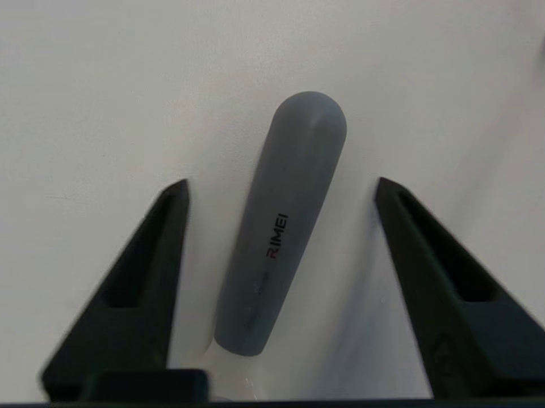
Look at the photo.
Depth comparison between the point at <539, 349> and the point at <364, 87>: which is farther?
the point at <364, 87>
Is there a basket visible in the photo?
No, there is not.
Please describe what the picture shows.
The picture shows a grey, rounded, elongated object with dark lettering lying on a pale surface between two dark gripper fingers.
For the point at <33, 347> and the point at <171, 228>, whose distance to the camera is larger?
the point at <33, 347>
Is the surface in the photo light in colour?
Yes, the surface is a pale, whitish colour.
